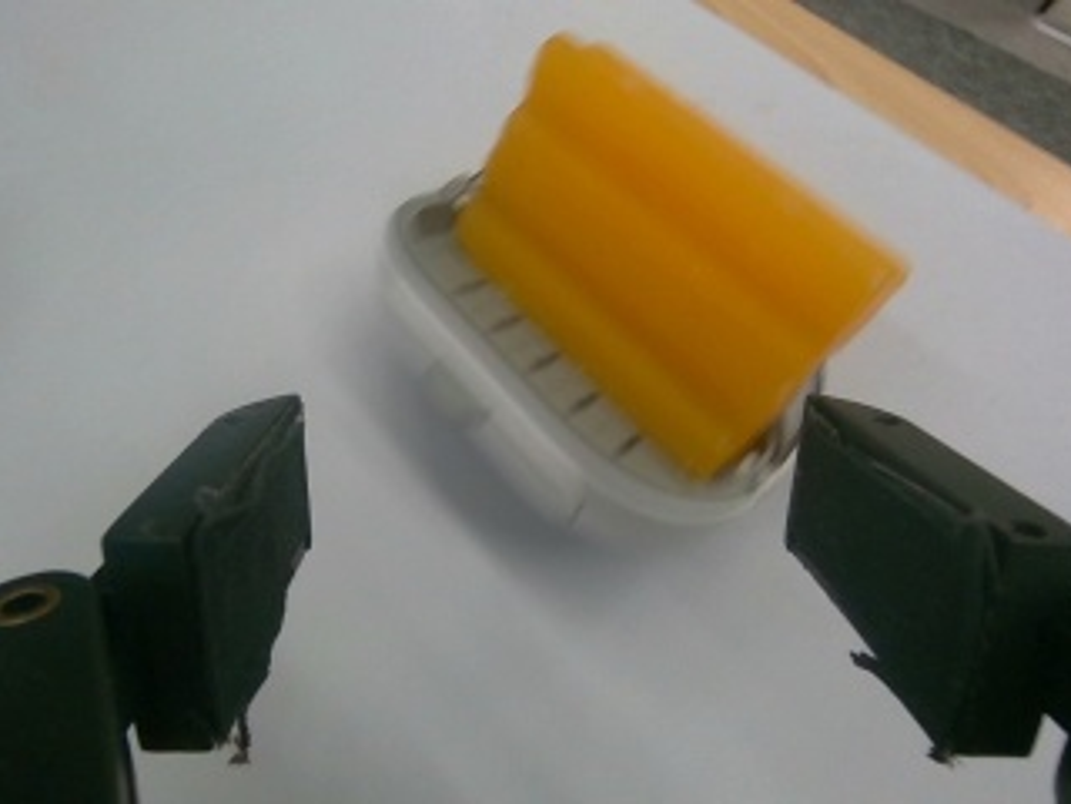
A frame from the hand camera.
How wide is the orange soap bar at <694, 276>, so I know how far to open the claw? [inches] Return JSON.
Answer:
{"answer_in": 2.7}
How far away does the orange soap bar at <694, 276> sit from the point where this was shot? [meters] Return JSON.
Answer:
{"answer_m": 0.184}
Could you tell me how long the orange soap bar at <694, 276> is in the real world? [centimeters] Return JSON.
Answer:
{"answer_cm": 10.7}
